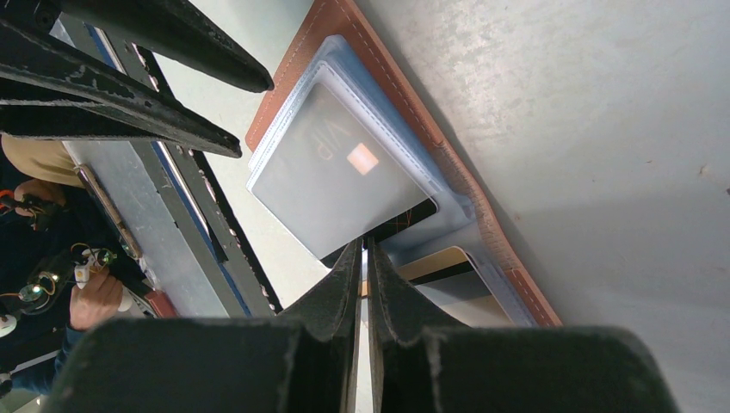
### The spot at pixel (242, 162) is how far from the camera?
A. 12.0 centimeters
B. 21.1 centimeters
B

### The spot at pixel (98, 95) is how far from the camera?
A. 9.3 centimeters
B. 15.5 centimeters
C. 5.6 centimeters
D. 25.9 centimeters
A

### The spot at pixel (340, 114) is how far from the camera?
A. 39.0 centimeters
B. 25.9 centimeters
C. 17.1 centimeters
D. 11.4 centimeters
D

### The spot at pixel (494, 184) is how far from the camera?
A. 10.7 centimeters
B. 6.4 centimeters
A

